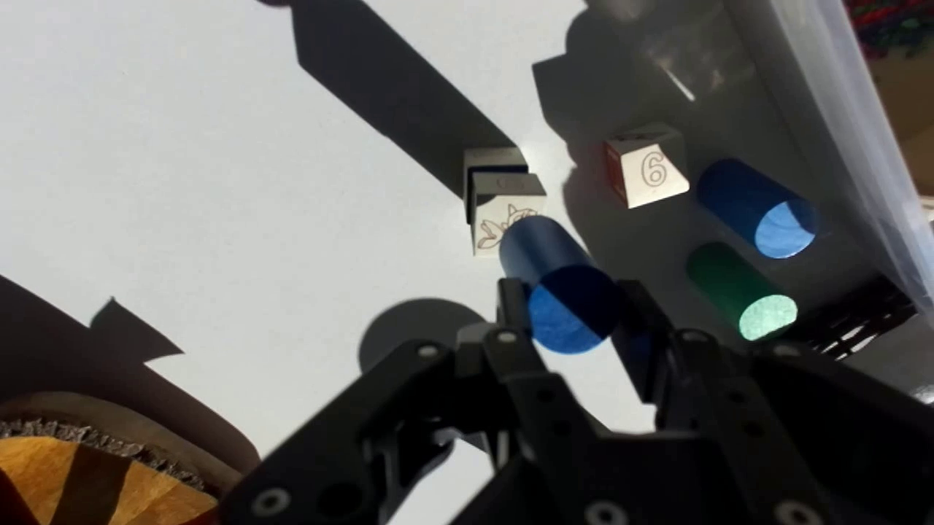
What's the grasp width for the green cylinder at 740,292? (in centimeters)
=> 2.7 centimeters
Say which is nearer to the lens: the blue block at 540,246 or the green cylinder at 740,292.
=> the blue block
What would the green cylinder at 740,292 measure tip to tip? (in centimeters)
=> 6.3 centimeters
